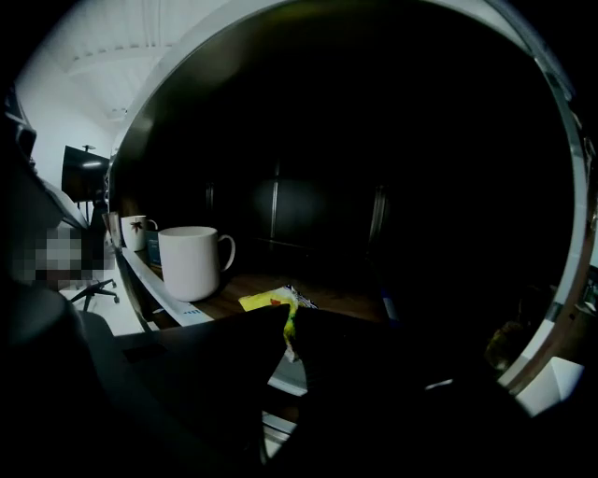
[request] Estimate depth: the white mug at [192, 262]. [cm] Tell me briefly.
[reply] I'd estimate 15.0 cm.
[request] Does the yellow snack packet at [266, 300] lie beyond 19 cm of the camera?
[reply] nope
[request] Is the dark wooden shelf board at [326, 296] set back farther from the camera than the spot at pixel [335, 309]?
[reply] yep
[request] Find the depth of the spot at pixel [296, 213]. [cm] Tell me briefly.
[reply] Approximately 49.3 cm.
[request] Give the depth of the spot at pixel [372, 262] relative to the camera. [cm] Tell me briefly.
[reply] That's 38.2 cm.
